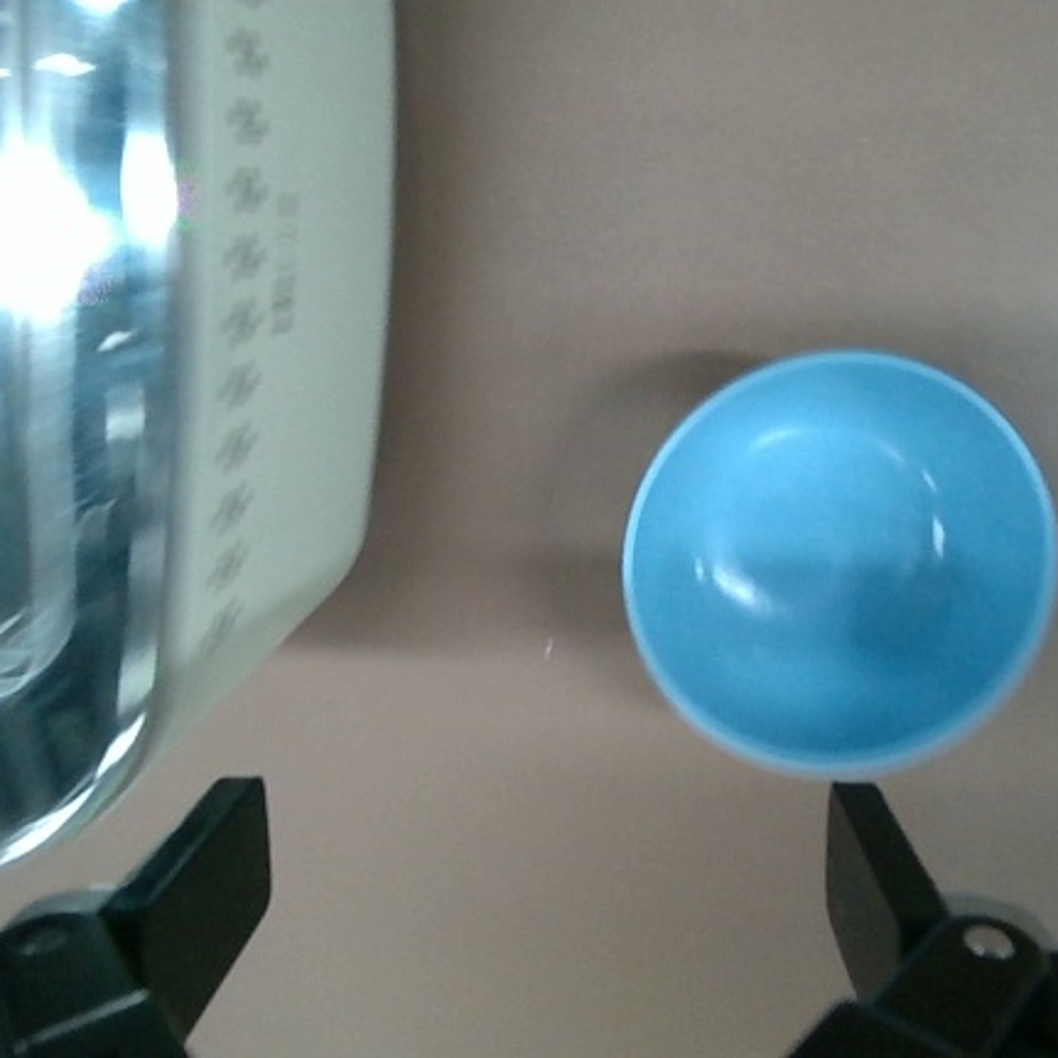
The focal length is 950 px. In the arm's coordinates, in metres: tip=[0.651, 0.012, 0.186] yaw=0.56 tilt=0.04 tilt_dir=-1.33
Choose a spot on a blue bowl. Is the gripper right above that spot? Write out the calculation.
Blue bowl: at (840, 556)
Where the gripper would land: (586, 581)
Error right in the image ≈ 0.090 m
Error up in the image ≈ 0.011 m
Image right, in the arm's axes = (cos(yaw), sin(yaw)) = (cos(0.56), sin(0.56)) = (0.847, 0.531)
Image up, in the arm's axes = (-sin(yaw), cos(yaw)) = (-0.531, 0.847)
Move = error right * image right + error up * image up = 0.090 * (0.847, 0.531) + 0.011 * (-0.531, 0.847) = (0.070, 0.057) m
Target = tip + move = (0.651, 0.012) + (0.070, 0.057) = (0.721, 0.069) m
Length of the move = sqrt(0.070^2 + 0.057^2) = 0.090 m
Lined up (within 0.02 m)? 0.090 >= 0.02, so no
